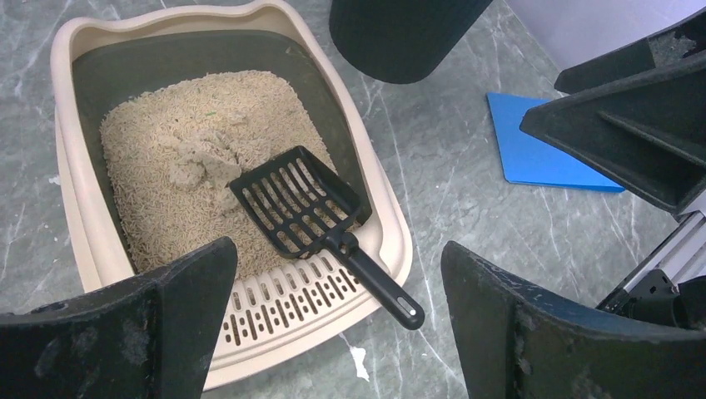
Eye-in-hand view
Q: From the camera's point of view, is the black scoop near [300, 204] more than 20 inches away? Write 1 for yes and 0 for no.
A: 0
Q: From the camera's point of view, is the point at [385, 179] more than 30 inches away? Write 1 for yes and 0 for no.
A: 0
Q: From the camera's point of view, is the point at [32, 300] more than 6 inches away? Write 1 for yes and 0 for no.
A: 1
